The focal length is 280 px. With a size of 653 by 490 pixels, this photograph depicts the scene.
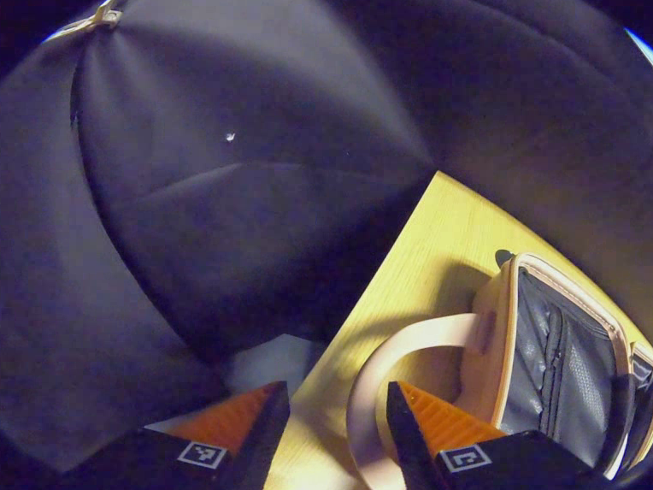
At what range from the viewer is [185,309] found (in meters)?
0.398

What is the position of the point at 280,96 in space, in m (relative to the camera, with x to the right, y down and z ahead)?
(-0.052, -0.182, 0.256)

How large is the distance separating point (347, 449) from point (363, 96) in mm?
359

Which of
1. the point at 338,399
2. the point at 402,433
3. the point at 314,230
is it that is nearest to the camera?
the point at 402,433

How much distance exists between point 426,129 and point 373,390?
328 millimetres

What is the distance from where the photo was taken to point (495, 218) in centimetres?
32.5

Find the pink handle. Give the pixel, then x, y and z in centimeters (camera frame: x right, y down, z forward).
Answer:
[369,379], at (2.1, 7.7, 12.5)

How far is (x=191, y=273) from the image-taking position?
1.215 feet

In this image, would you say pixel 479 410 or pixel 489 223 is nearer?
pixel 479 410

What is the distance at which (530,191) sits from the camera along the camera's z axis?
0.929 ft

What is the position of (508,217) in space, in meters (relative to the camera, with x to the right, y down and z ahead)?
(0.259, -0.050, 0.336)

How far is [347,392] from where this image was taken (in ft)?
0.499

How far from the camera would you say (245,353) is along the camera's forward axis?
0.604 metres

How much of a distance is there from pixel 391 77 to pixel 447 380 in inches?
13.32

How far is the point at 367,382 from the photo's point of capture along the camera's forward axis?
123 millimetres

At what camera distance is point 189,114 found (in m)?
0.236

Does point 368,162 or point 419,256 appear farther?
point 368,162

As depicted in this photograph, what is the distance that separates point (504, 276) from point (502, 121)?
0.668 feet
